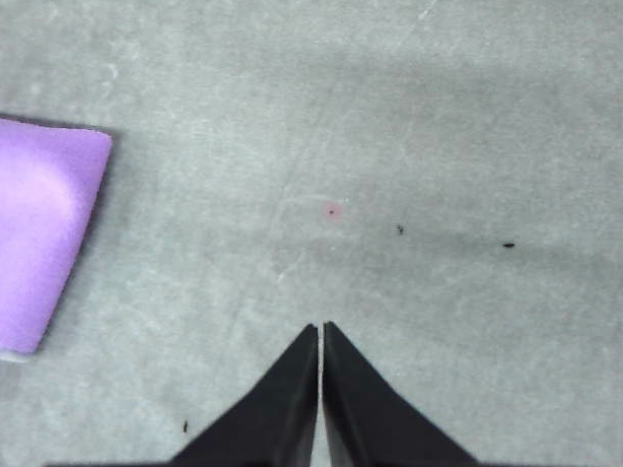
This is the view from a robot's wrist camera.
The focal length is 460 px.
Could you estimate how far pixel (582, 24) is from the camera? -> 237 millimeters
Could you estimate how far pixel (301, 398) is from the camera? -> 86 millimeters
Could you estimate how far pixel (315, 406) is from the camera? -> 104 millimeters
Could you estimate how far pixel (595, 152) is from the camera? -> 225 millimeters
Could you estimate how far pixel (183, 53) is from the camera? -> 272 millimeters
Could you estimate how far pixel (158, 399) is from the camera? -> 240 millimeters
